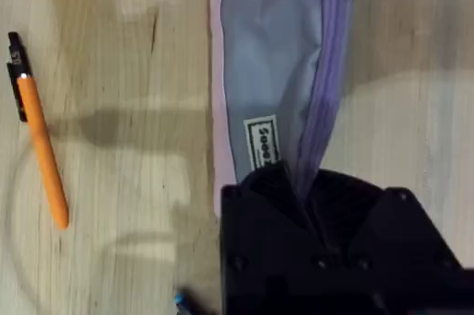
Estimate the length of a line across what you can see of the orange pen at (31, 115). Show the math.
Physical size ≈ 14.6 cm
Endpoints: (9, 33), (62, 229)
Size in the image = √((62 - 9)² + (229 - 33)²) = 203 px
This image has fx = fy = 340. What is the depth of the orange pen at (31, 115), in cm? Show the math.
Distance from the camera = focal length × physical size / size in the image = 340 × 14.6 / 203 = 24.5 cm
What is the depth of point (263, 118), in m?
0.21
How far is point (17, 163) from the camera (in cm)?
24.7
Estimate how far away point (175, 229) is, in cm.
25.6
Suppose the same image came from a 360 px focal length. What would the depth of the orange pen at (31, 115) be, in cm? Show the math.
Distance from the camera = focal length × physical size / size in the image = 360 × 14.6 / 203 = 25.9 cm
